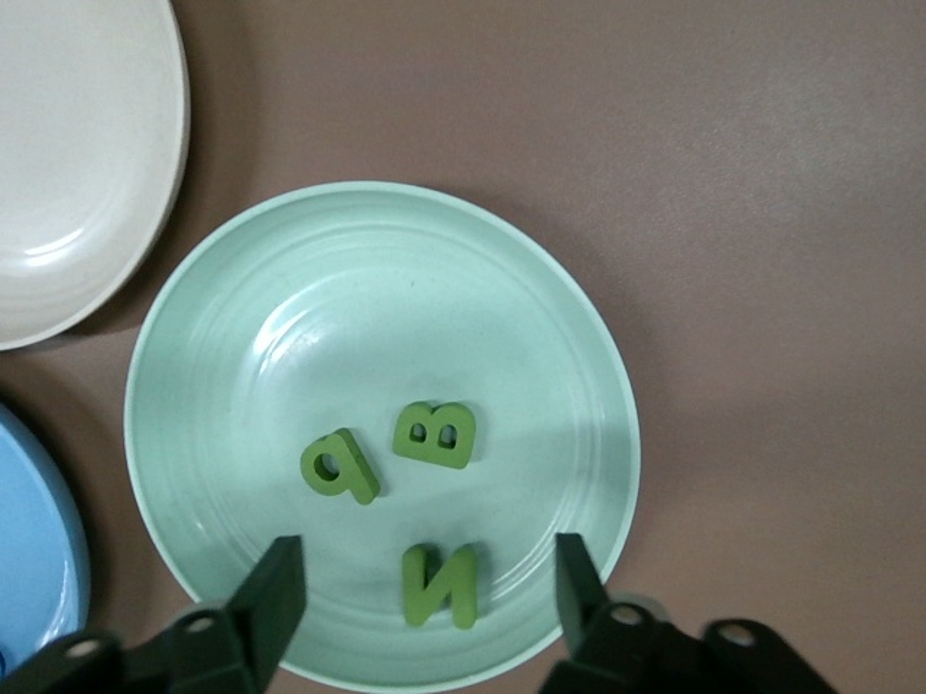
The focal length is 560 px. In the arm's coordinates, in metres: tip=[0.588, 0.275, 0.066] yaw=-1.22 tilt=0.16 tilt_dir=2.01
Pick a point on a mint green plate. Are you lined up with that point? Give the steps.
Mint green plate: at (345, 302)
Where the gripper would land: (462, 476)
Gap right in the picture ≈ -0.046 m
Gap up in the picture ≈ 0.070 m
Picture right, in the arm's axes = (cos(yaw), sin(yaw)) = (cos(-1.22), sin(-1.22)) = (0.344, -0.939)
Picture up, in the arm's axes = (-sin(yaw), cos(yaw)) = (0.939, 0.344)
Move = gap right * picture right + gap up * picture up = -0.046 * (0.344, -0.939) + 0.070 * (0.939, 0.344) = (0.050, 0.067) m
New position = tip + move = (0.588, 0.275) + (0.050, 0.067) = (0.638, 0.342) m
Distance to move = sqrt(0.050^2 + 0.067^2) = 0.084 m
Lined up (within 0.02 m)? 0.084 >= 0.02, so no
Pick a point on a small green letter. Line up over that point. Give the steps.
Small green letter: at (336, 469)
Where the gripper would land: (462, 476)
Gap right in the picture ≈ -0.052 m
Gap up in the picture ≈ 0.001 m
Picture right, in the arm's axes = (cos(yaw), sin(yaw)) = (cos(-1.22), sin(-1.22)) = (0.344, -0.939)
Picture up, in the arm's axes = (-sin(yaw), cos(yaw)) = (0.939, 0.344)
Move = gap right * picture right + gap up * picture up = -0.052 * (0.344, -0.939) + 0.001 * (0.939, 0.344) = (-0.017, 0.049) m
New position = tip + move = (0.588, 0.275) + (-0.017, 0.049) = (0.571, 0.324) m
Distance to move = sqrt((-0.017)^2 + 0.049^2) = 0.052 m
Lined up before the move (within 0.02 m)? 0.052 >= 0.02, so no
